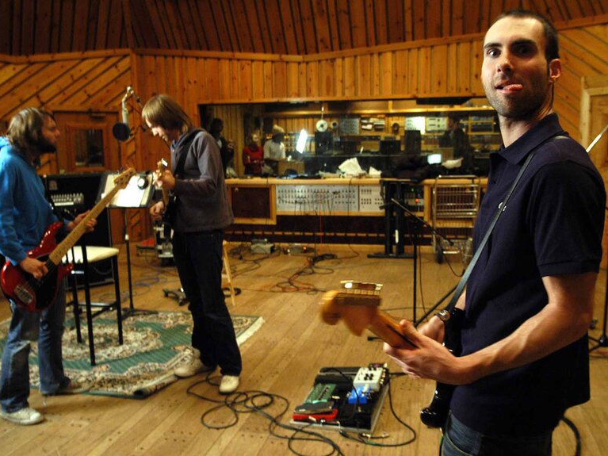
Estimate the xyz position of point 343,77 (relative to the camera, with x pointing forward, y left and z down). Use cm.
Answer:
(912, -66, -250)

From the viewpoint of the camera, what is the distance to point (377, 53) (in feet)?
29.0

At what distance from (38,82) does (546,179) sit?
960 cm

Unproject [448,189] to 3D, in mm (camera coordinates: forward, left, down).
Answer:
(7118, -1870, -503)

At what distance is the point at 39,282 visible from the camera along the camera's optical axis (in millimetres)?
3012

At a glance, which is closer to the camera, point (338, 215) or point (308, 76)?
point (338, 215)

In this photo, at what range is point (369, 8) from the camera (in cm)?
845

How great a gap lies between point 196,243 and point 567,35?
6613 millimetres

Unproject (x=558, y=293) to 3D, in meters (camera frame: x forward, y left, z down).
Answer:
(1.05, -0.48, 0.13)

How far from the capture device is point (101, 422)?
312cm

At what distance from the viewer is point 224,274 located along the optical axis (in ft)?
21.0

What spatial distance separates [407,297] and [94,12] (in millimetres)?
6855

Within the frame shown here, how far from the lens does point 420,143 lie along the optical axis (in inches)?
318

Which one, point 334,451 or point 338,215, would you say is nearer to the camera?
point 334,451

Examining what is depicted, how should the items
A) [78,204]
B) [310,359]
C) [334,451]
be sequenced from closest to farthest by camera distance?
[334,451] → [310,359] → [78,204]

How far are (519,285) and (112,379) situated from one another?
3.19 m

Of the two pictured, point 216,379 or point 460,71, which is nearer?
point 216,379

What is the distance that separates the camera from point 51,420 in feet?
10.3

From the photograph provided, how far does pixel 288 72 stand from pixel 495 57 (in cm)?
846

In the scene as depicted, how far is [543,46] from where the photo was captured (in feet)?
3.95

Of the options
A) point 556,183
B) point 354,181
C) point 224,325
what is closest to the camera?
point 556,183

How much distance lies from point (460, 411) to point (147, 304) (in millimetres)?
4547

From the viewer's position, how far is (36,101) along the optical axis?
8972mm
